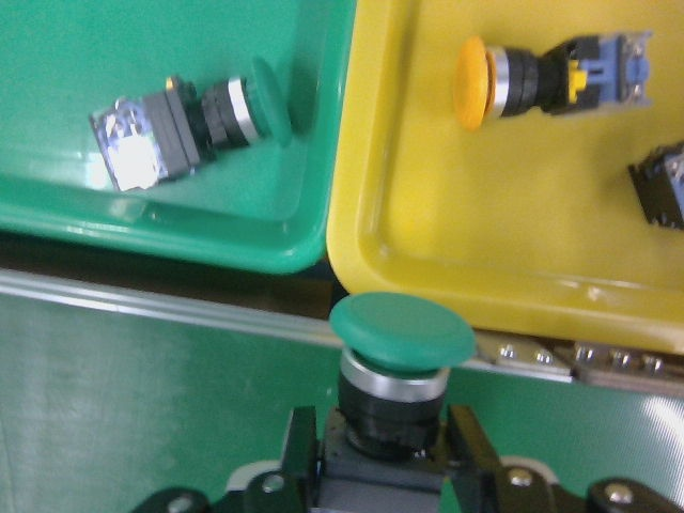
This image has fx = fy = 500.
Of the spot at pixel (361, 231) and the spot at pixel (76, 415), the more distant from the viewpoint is the spot at pixel (361, 231).
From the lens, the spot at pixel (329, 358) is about 184 millimetres away.
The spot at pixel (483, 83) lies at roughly 201 millimetres from the camera.
